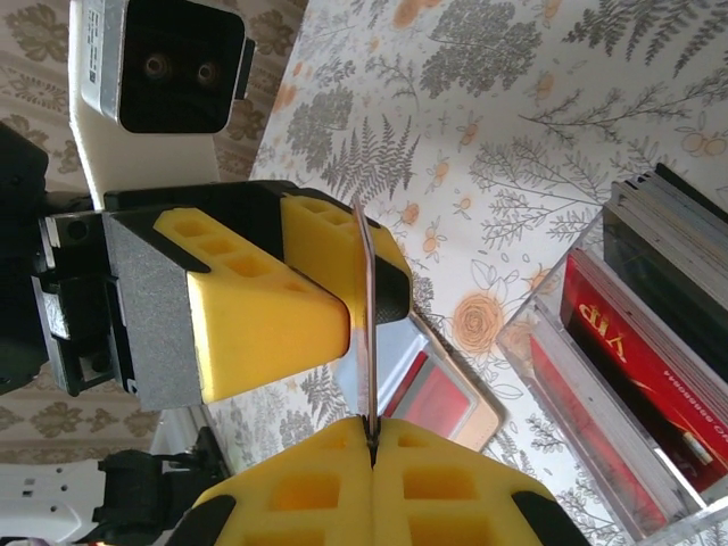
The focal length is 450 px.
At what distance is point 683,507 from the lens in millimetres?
149

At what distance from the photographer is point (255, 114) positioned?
0.72 metres

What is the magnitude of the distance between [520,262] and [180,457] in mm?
472

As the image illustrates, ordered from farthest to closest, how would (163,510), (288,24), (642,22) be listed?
(288,24)
(163,510)
(642,22)

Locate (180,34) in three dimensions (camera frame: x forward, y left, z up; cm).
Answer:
(13.6, 5.8, 7.4)

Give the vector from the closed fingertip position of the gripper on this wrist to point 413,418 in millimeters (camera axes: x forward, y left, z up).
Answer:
(218, -31, -66)

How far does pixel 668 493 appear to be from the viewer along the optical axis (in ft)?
0.50

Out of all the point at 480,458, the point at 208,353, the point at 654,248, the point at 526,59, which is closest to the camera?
the point at 480,458

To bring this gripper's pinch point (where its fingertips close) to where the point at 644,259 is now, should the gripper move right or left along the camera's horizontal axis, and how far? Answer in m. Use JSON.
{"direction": "right", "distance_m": 0.100}

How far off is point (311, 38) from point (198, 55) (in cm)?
53.1

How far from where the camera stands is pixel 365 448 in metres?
0.08

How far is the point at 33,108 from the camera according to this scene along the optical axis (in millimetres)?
579

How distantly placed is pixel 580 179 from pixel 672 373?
14.0 centimetres

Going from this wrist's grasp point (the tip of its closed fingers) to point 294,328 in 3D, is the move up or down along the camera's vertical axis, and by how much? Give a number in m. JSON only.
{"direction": "up", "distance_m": 0.022}

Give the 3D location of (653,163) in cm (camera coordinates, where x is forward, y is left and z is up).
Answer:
(22.8, -14.8, 5.7)

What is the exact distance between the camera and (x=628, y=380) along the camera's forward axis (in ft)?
0.60

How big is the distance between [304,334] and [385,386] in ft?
0.79

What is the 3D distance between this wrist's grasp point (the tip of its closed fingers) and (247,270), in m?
0.06

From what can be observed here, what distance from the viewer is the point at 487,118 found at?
12.82 inches

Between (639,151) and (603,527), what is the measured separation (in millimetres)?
192

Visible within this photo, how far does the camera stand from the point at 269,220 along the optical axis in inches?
6.73

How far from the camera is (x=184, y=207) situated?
14.1 centimetres

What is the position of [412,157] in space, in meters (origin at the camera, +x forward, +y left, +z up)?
(0.385, -0.039, 0.100)

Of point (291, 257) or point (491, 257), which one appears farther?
point (491, 257)

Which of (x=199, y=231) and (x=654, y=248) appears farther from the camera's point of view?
(x=654, y=248)

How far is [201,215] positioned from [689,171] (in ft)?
0.74

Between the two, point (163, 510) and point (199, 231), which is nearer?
point (199, 231)
